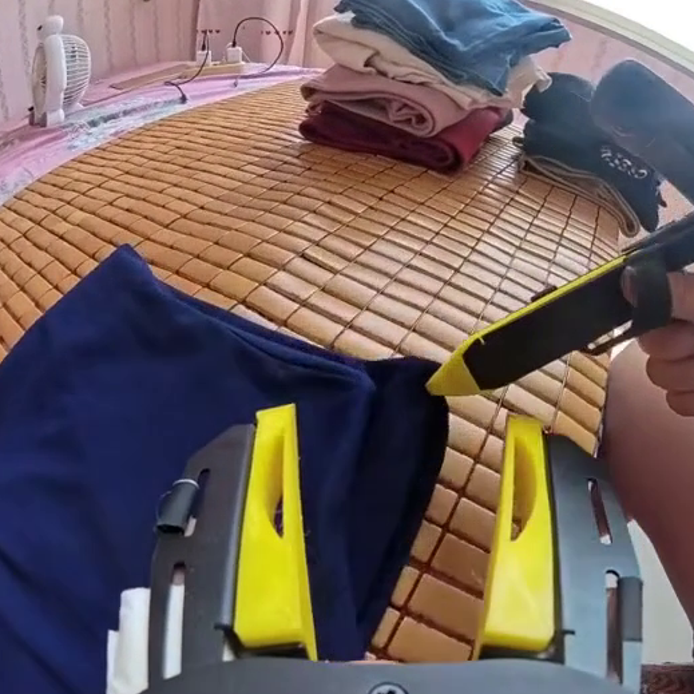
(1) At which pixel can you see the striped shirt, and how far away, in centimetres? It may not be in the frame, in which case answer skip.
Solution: skip
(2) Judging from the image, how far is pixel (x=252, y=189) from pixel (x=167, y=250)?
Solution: Approximately 12.9 centimetres.
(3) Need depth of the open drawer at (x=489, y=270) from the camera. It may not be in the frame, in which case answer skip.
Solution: skip
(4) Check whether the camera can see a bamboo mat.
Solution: Yes.
